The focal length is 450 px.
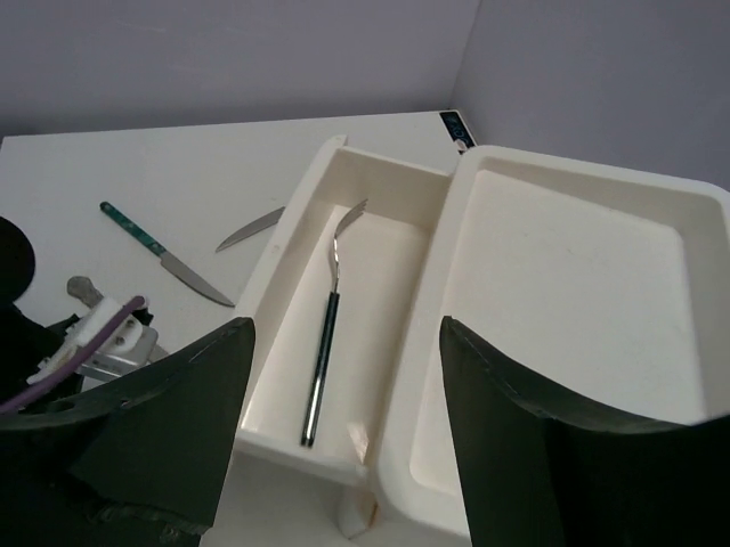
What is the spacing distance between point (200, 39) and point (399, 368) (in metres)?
0.581

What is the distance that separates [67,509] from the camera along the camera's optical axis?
6.1 centimetres

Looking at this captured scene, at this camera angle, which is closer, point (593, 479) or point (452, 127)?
point (593, 479)

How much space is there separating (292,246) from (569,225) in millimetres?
202

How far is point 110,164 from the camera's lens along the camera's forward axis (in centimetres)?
61.8

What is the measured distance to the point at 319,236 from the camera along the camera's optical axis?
38.1 cm

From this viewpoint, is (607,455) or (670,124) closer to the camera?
(607,455)

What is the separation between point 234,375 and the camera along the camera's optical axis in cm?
13.0

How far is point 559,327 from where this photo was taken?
0.902 feet

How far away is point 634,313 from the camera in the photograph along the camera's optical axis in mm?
288

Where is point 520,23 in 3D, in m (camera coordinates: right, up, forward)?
(0.210, 0.348, 0.598)

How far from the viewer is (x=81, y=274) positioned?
521mm

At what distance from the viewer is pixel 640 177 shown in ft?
1.059

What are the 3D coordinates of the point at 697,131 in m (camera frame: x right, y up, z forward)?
(0.300, 0.135, 0.399)

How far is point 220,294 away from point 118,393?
1.518 feet

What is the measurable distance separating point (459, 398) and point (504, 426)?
0.128ft

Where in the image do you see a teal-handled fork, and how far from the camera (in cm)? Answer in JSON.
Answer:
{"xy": [324, 342], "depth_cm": 33.3}

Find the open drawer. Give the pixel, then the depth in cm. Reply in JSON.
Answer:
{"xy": [282, 256], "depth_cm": 30.2}

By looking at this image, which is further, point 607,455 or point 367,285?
point 367,285
